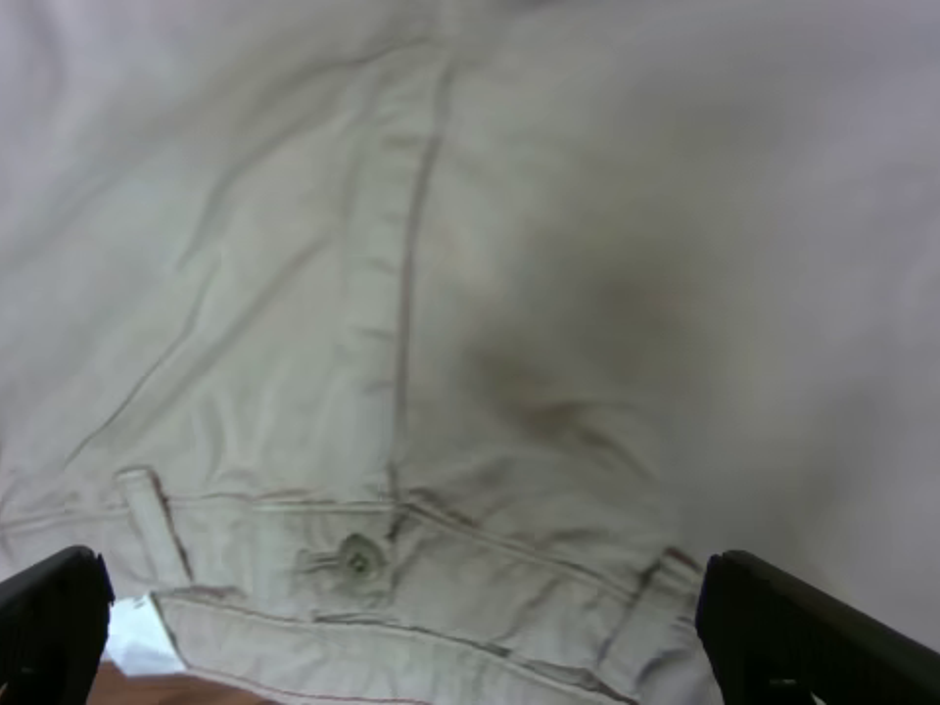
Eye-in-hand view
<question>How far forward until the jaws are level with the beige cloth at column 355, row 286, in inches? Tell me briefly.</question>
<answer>About 5.5 inches along the axis.</answer>
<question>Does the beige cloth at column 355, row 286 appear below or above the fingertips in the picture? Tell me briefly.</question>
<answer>The beige cloth at column 355, row 286 appears above the fingertips in the picture.</answer>
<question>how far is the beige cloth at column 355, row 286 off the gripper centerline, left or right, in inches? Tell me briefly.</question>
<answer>That's 0.7 inches left.</answer>
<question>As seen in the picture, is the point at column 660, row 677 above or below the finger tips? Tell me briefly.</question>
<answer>In the picture, the point at column 660, row 677 is below the finger tips.</answer>
